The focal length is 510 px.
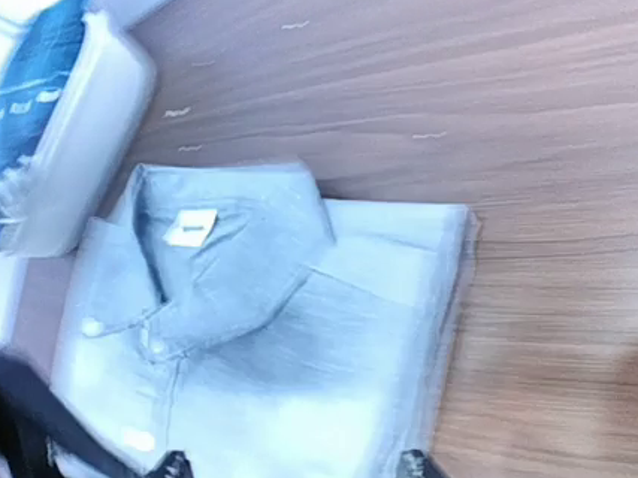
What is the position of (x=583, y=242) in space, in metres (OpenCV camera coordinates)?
(0.099, 0.003, 0.172)

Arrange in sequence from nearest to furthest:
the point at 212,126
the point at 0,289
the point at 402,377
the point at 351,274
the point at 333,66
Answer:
the point at 402,377, the point at 351,274, the point at 333,66, the point at 212,126, the point at 0,289

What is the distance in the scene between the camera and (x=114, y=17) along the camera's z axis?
63.2cm

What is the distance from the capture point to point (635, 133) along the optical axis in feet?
0.54

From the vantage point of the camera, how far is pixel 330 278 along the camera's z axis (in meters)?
0.24

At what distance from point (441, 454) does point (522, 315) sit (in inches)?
2.49

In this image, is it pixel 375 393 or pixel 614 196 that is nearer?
pixel 614 196

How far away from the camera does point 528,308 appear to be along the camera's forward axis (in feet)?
0.59

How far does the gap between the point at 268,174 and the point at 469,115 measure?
0.11 m

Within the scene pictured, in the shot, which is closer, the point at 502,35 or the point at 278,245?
the point at 502,35

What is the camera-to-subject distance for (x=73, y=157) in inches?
16.38

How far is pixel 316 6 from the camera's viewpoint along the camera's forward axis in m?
0.32

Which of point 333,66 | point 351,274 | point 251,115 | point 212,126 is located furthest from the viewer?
point 212,126

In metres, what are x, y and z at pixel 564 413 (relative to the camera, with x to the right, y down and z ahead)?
(0.088, 0.063, 0.160)

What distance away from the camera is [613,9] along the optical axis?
179 mm

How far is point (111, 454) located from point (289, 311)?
12.3cm

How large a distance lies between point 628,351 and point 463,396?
0.07 metres

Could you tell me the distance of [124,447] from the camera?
326 mm

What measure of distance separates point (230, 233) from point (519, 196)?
0.15 metres

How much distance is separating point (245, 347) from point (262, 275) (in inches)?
1.72

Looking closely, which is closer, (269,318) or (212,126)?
(269,318)

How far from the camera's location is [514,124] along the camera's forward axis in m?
0.20

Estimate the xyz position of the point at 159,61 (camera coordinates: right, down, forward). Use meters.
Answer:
(-0.162, -0.180, 0.476)
